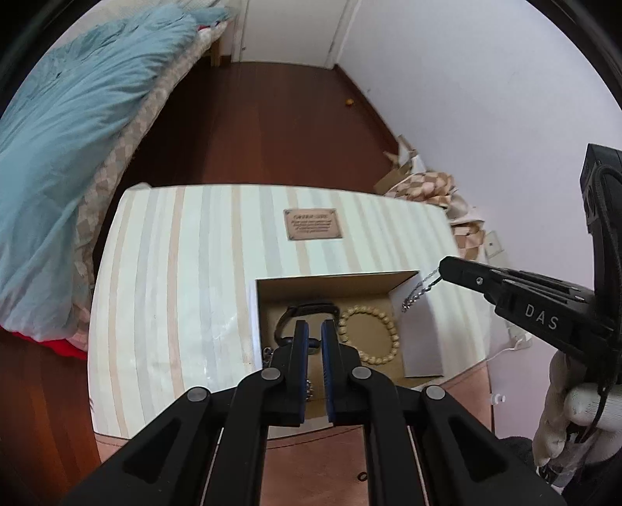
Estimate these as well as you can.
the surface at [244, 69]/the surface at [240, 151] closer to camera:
surface at [240, 151]
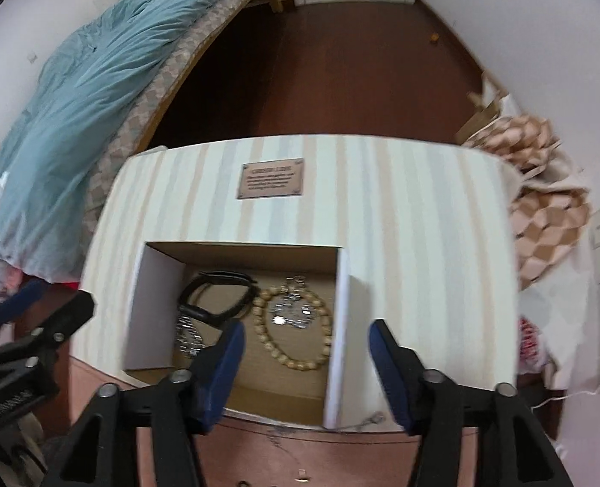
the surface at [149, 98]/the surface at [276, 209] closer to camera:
surface at [276, 209]
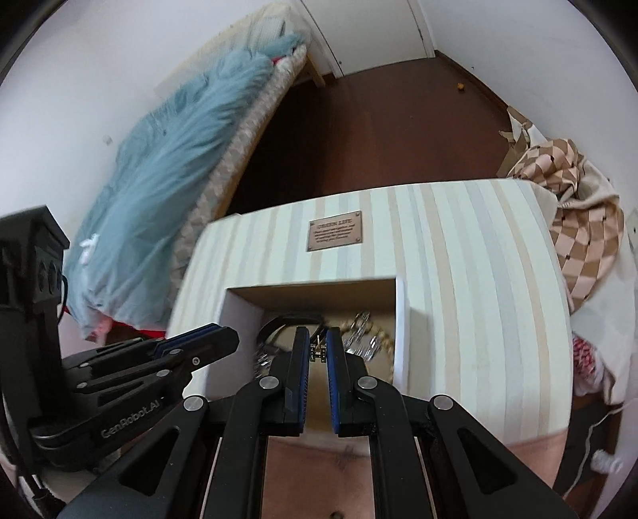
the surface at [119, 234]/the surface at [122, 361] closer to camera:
surface at [122, 361]
